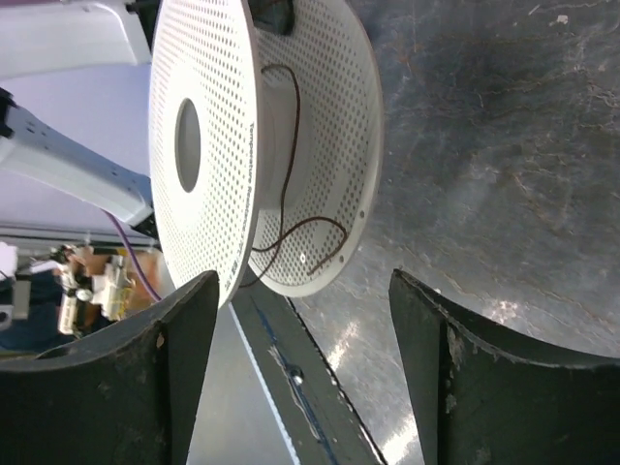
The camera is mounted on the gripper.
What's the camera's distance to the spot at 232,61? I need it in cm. I'd estimate 15.6 cm.
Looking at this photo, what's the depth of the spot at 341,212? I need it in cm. About 20.0 cm from the camera.
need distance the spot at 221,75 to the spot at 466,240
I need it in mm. The distance is about 210 mm.
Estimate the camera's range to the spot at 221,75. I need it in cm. It's about 16.6 cm away.
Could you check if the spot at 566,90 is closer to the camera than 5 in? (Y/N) N
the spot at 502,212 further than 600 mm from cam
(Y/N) N
